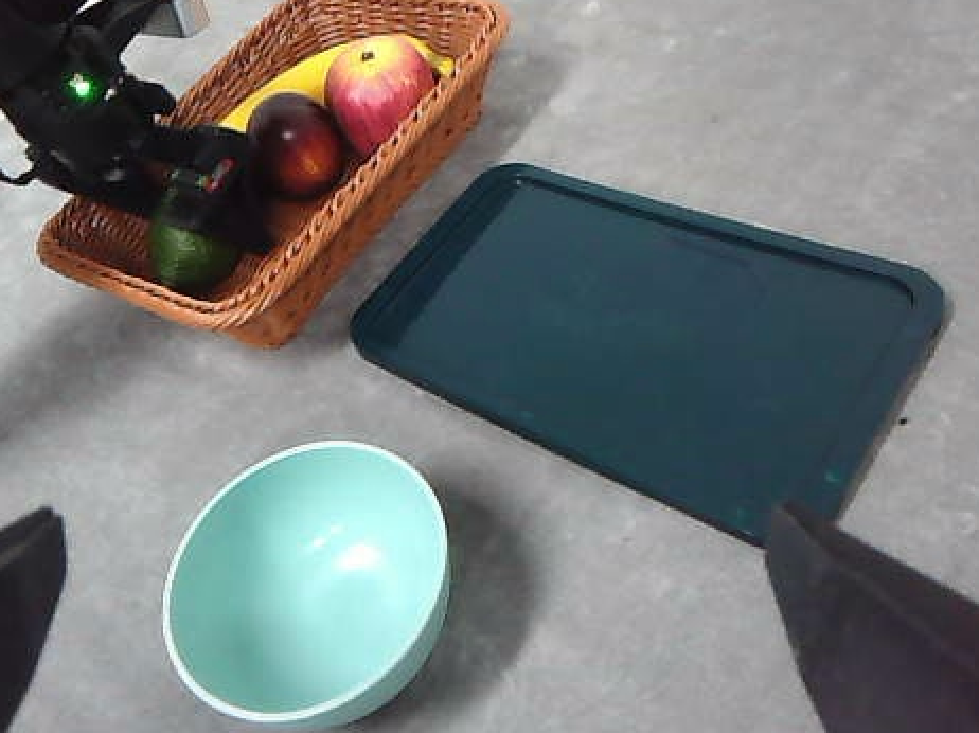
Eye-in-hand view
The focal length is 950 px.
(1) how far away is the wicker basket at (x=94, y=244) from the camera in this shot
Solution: 0.608 meters or so.
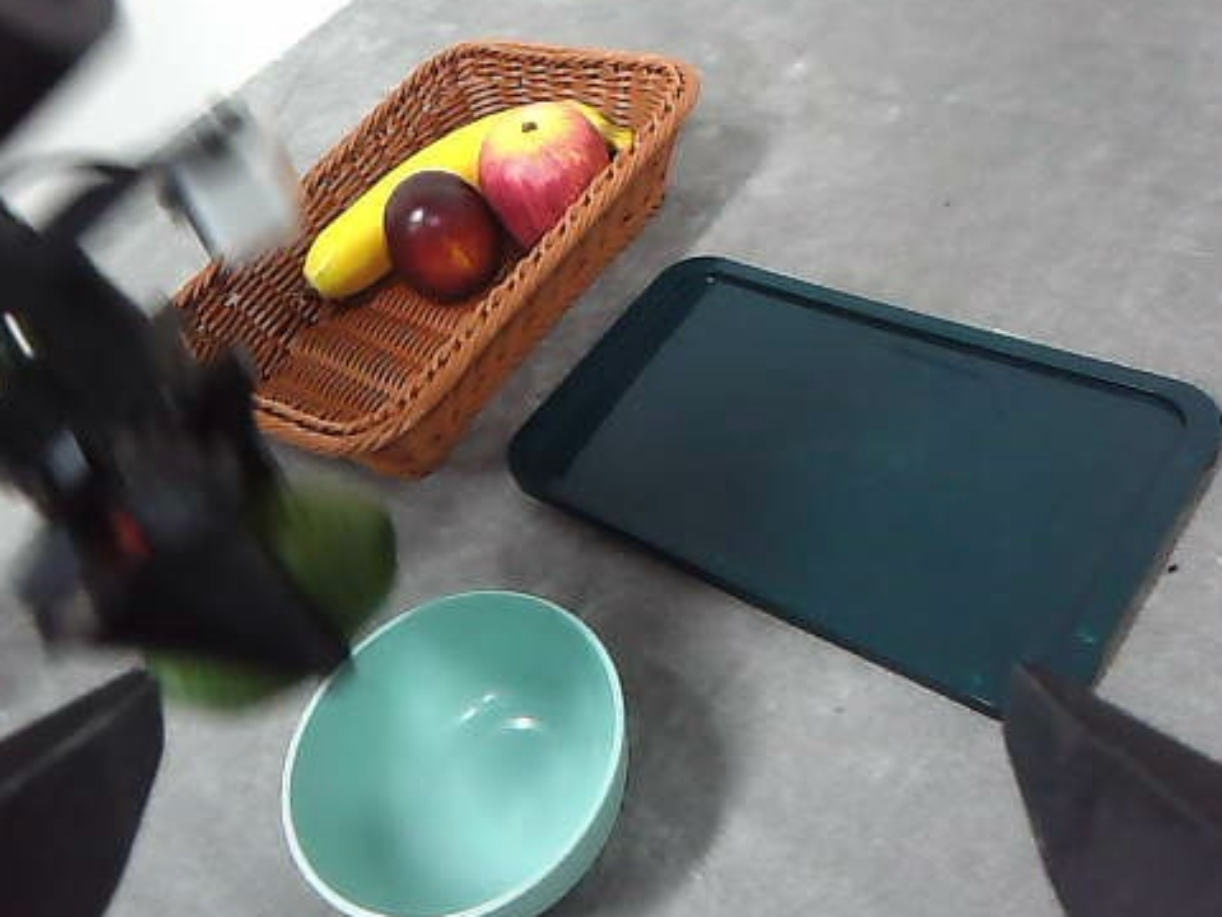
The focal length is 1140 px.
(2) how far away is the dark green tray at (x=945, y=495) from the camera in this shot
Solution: 0.461 meters or so.
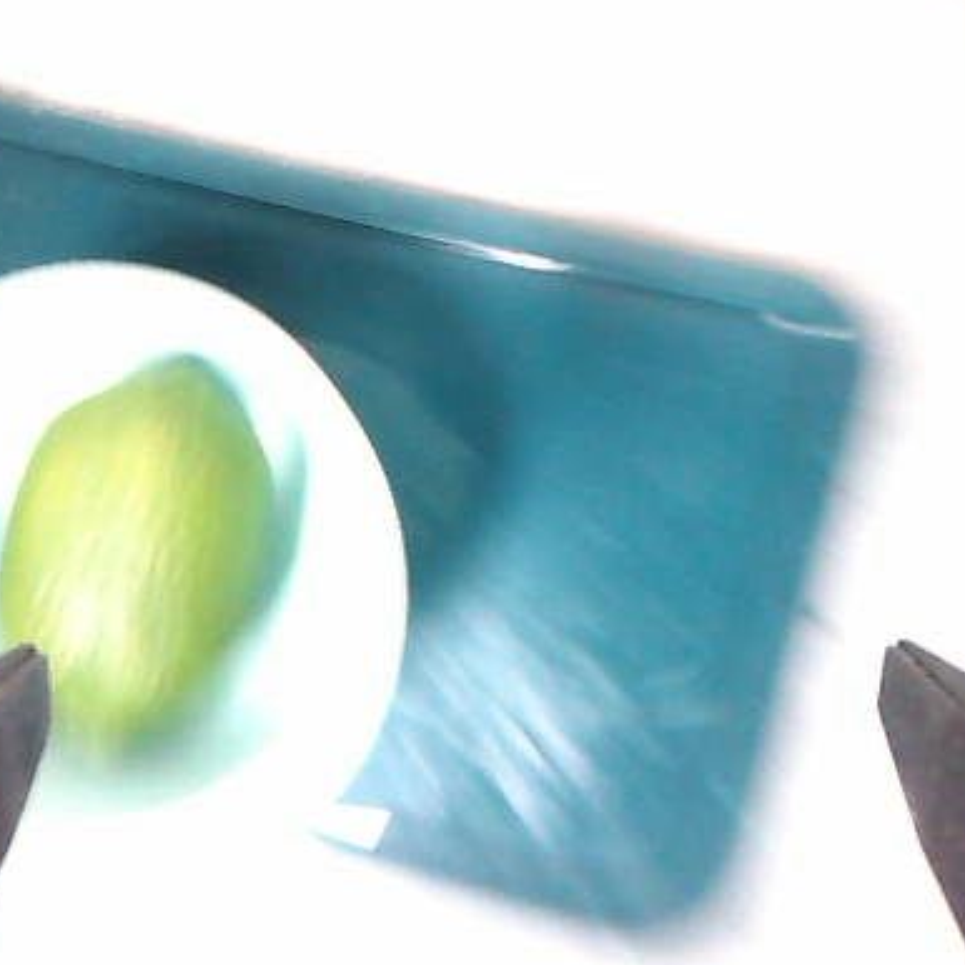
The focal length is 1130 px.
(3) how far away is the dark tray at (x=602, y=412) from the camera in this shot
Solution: 0.265 meters or so.
